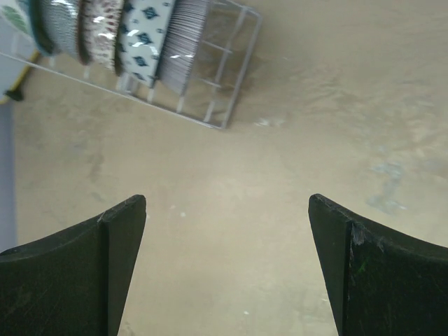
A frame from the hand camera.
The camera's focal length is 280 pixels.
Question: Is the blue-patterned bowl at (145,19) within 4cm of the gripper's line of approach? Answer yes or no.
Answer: no

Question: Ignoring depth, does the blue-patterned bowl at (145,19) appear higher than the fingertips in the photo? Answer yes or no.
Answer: yes

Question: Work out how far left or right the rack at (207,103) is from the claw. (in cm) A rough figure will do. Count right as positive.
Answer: -3

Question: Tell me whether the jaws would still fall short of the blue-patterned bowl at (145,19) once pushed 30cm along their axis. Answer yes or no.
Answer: no

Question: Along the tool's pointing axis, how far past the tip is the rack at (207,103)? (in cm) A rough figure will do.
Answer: 25

